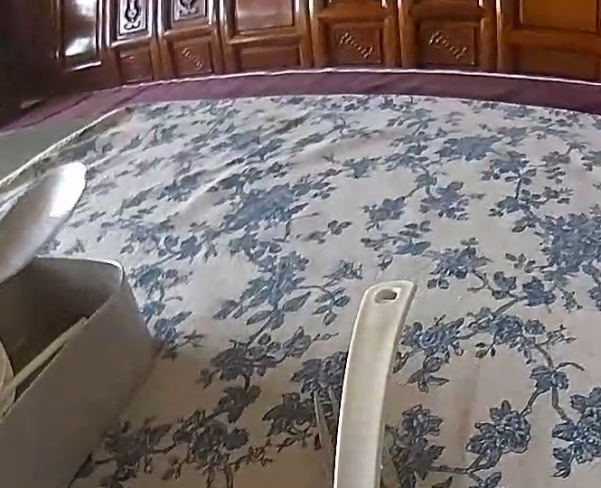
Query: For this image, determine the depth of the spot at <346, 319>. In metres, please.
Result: I'd estimate 0.296m.
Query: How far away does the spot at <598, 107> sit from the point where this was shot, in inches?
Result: The camera is 34.7in from the spot at <598, 107>.
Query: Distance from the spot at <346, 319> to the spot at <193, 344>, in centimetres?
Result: About 8.5cm, straight-line.
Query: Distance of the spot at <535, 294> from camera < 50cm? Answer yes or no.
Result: Yes
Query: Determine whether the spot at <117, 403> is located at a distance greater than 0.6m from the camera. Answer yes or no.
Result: No
